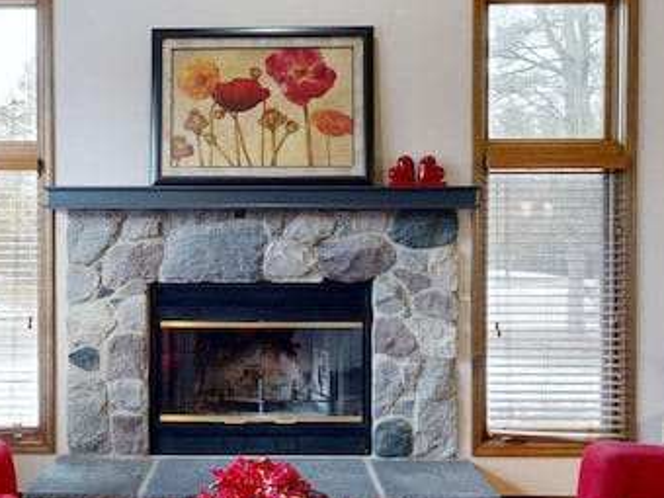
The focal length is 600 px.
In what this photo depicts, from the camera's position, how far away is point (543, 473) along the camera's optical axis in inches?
131

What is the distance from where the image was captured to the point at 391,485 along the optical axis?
2.82m

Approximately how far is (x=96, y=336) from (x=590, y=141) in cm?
280

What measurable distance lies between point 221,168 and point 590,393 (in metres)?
2.31

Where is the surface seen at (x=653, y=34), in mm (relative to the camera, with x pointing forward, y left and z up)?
(3373, -1646, 1118)

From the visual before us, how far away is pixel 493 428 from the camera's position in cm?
336

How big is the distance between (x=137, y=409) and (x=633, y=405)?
102 inches

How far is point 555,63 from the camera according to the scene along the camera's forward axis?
3.42 metres

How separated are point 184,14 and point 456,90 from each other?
4.84ft

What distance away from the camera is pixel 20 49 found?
3.07m

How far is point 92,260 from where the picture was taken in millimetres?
2956

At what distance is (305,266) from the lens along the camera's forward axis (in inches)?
121

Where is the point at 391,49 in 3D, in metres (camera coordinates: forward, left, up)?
(3.21, -0.30, 1.04)

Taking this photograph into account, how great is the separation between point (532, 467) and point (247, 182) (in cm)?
213

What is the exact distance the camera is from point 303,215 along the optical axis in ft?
10.1

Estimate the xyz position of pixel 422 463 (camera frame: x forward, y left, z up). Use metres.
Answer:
(3.12, -0.44, -1.09)

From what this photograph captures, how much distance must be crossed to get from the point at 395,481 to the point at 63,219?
213 cm

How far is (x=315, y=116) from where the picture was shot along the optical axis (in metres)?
3.11
